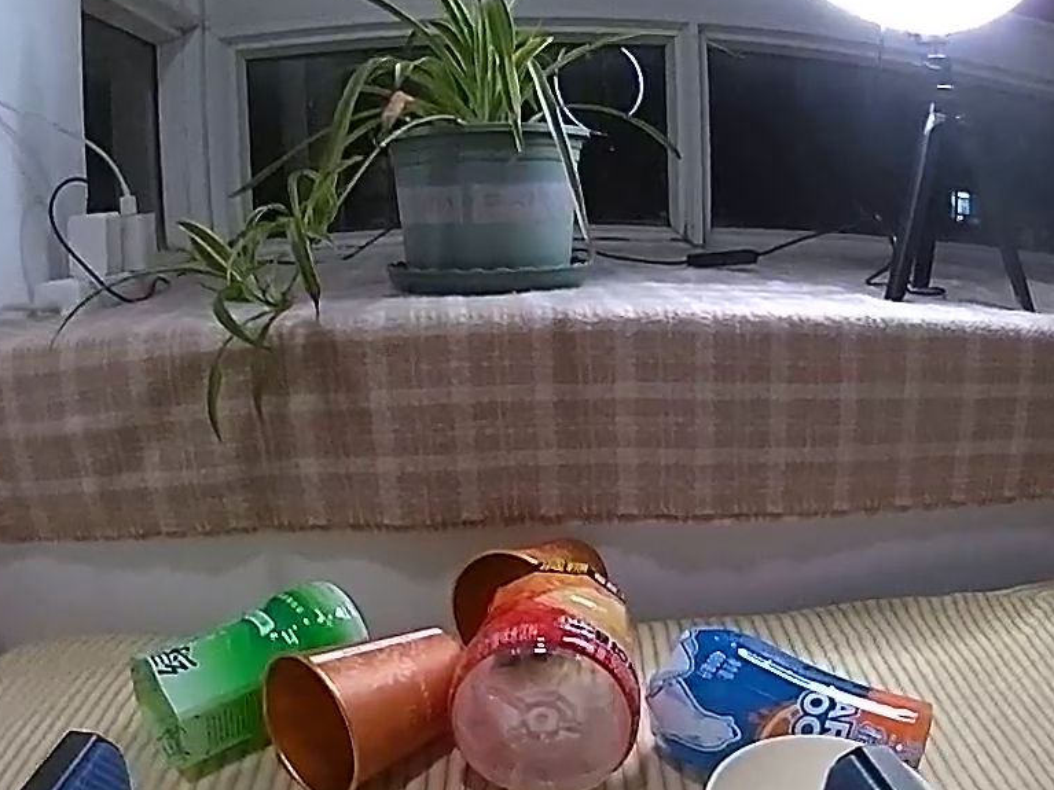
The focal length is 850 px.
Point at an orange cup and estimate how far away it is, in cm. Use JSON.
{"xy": [363, 719], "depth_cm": 35.6}
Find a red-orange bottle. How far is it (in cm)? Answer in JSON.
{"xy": [548, 684], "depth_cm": 35.1}
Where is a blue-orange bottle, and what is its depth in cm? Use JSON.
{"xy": [796, 705], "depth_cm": 33.3}
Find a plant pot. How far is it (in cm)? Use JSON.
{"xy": [487, 204], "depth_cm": 55.0}
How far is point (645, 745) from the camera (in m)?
0.406
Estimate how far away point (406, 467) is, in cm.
51.0
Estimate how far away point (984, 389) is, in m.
0.493
